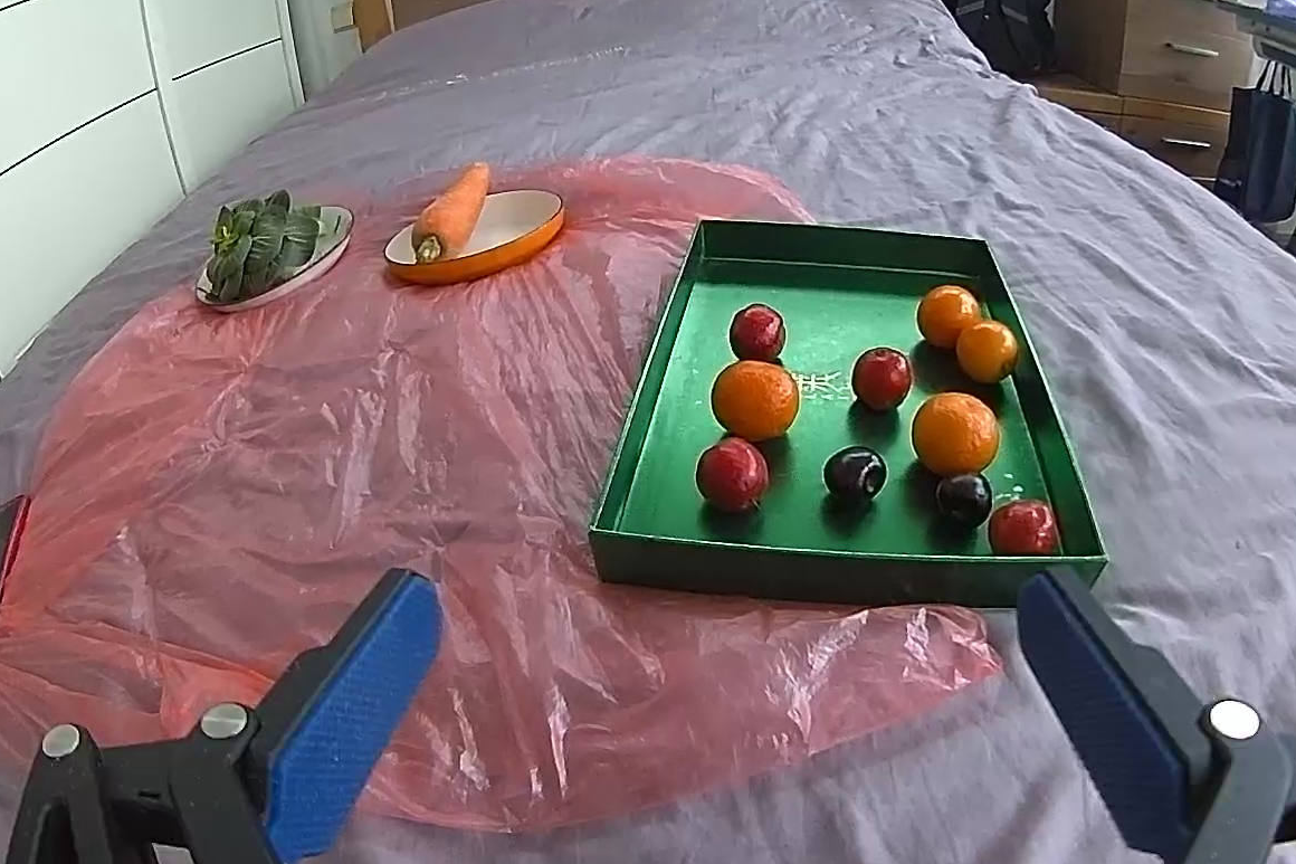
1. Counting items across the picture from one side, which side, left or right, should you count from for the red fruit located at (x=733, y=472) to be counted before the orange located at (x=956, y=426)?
Left
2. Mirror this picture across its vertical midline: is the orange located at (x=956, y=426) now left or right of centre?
Left
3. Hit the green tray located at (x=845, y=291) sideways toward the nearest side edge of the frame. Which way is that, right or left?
Right
